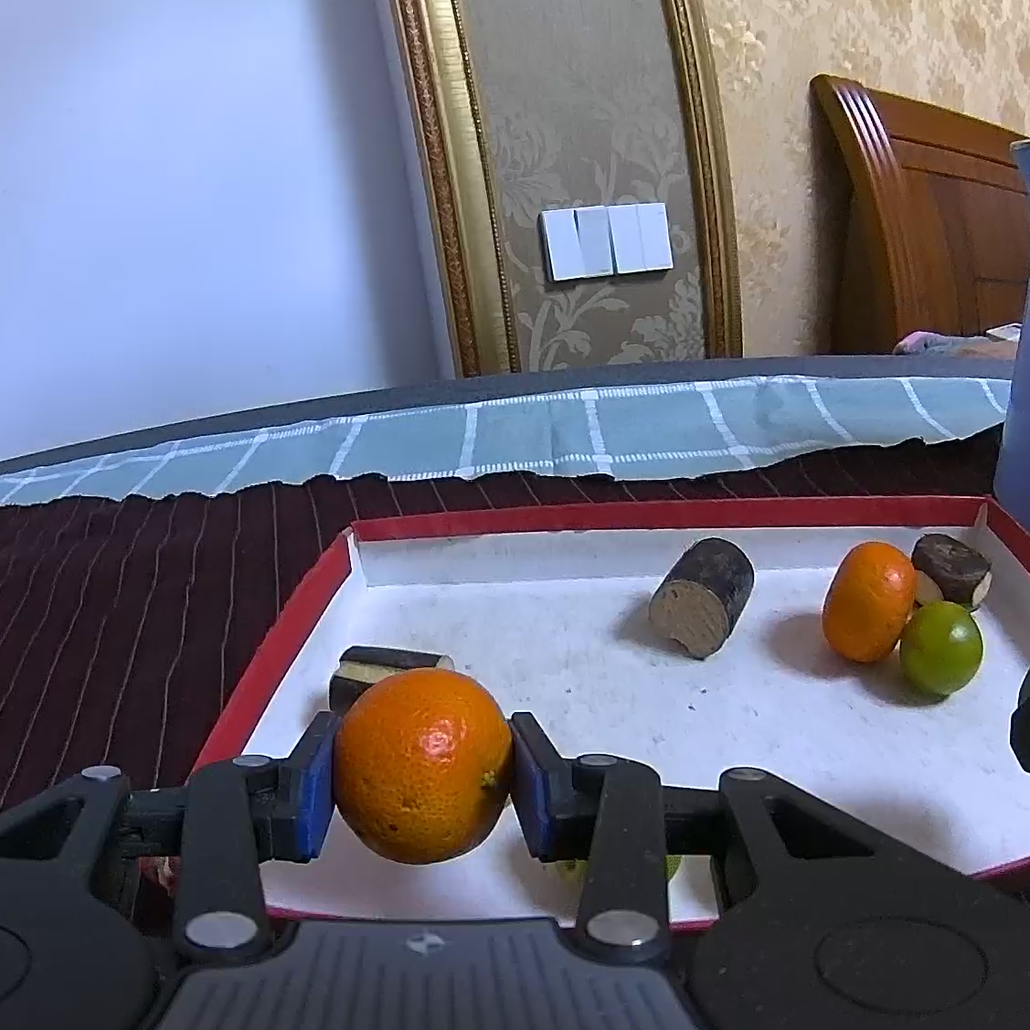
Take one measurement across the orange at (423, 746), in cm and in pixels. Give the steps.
True size ≈ 3.9 cm
Endpoints: (423, 669), (423, 863)
Apparent size = 863 − 669 = 194 px
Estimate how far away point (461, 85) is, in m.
0.64
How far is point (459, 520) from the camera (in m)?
0.30
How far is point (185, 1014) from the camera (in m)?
0.05
